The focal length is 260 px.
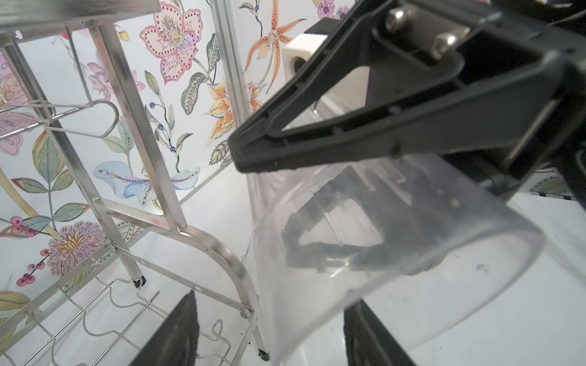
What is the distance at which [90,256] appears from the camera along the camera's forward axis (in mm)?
451

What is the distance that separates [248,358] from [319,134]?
0.992 ft

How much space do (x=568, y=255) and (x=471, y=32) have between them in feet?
1.430

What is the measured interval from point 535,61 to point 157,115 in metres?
0.597

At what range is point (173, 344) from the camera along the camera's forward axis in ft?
0.238

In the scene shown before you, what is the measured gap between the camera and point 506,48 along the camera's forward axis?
2.86 inches

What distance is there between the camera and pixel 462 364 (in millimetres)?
283

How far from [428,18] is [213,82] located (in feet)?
2.116

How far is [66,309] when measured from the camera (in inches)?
14.54

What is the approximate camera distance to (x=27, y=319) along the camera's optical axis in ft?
1.190

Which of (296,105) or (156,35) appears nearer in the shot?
(296,105)

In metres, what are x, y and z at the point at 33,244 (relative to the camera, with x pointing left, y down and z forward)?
(0.405, 0.090, 0.378)

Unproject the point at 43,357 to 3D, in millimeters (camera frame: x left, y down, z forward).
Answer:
(315, 205, 317)

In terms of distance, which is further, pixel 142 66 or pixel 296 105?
pixel 142 66

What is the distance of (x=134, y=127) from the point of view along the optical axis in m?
0.190

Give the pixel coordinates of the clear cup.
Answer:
(385,256)

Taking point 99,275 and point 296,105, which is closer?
point 296,105

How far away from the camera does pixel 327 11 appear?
52.0cm
